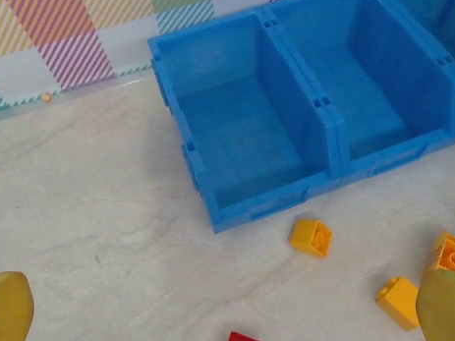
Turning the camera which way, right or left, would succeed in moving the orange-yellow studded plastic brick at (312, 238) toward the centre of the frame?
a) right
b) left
a)
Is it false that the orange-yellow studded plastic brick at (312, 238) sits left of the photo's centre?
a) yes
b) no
a)
